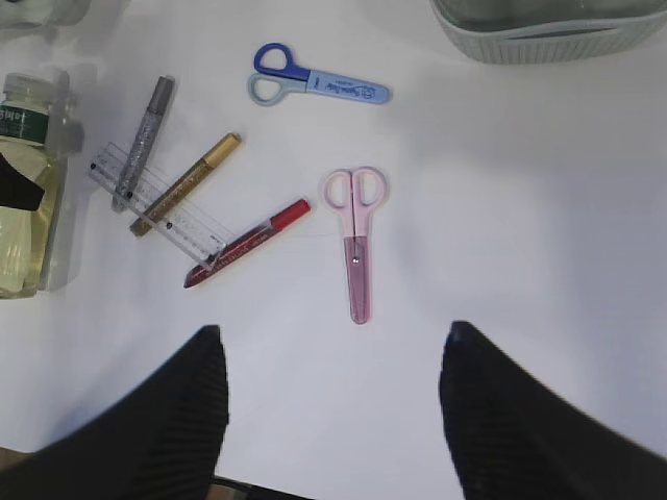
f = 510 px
The blue scissors at (x=295, y=78) sideways from the fingers: how far?
=> 2.3 cm to the left
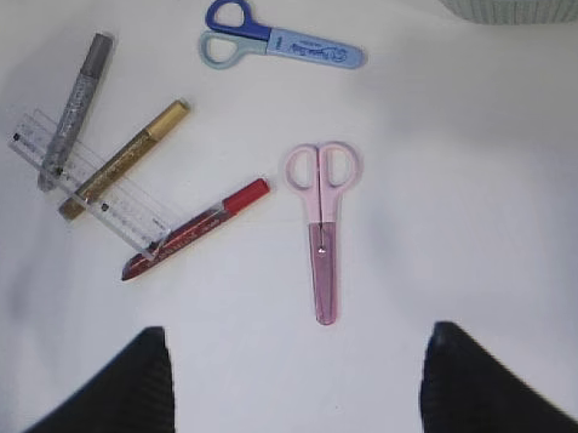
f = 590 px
The pink scissors at (x=322, y=195) sideways from the fingers: how far?
=> 2.5 cm to the right
